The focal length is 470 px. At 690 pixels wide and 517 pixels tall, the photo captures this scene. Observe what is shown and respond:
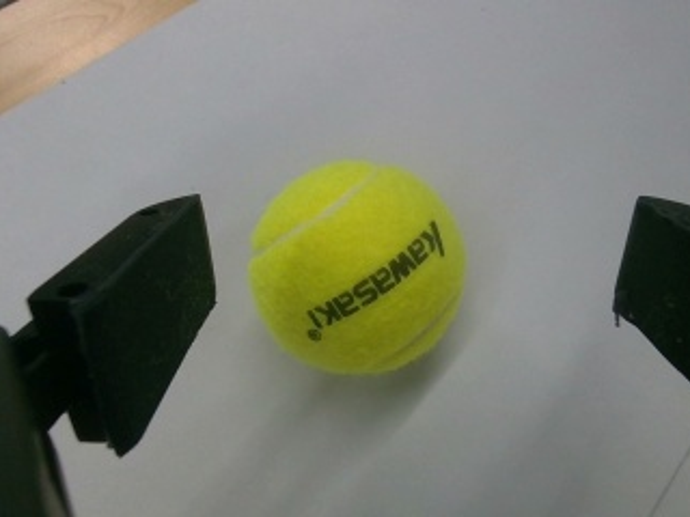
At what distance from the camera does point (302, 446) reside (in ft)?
0.516

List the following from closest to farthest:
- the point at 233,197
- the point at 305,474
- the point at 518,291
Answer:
the point at 305,474 < the point at 518,291 < the point at 233,197

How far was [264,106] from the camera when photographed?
22.0 cm

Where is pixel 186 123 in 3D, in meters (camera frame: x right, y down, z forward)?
(-0.071, -0.061, 0.218)

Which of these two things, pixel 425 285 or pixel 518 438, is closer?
pixel 425 285

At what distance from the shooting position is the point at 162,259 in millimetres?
83

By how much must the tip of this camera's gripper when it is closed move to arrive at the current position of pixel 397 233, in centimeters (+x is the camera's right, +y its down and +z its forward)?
(0.0, -0.2, 1.3)

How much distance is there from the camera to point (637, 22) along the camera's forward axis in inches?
9.37

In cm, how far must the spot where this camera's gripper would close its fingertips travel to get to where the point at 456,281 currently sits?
3.2

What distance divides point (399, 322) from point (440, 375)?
5.4 cm

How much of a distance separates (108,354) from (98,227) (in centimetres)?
14.5

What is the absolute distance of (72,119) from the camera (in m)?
0.222

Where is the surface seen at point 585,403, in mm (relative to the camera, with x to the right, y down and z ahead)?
(85, 52, 158)

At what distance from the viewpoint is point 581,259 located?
0.594 ft

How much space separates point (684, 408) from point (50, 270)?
0.241 meters

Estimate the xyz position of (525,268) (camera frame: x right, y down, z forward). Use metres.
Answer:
(0.072, 0.004, 0.181)

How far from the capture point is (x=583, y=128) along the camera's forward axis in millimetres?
209

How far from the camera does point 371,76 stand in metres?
0.226

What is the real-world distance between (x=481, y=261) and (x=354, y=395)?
7.2cm

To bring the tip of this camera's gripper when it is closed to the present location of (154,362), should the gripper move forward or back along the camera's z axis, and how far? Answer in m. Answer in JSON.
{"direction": "back", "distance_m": 0.027}

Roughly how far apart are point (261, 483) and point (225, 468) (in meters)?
0.013

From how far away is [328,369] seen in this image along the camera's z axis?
0.135 meters

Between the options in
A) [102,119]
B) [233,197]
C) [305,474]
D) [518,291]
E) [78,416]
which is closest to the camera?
[78,416]

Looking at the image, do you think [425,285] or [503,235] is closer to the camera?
[425,285]

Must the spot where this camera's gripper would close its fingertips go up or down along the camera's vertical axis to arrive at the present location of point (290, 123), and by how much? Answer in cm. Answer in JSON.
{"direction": "up", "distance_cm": 5.7}

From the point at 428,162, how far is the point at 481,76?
0.197ft

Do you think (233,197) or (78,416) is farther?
(233,197)
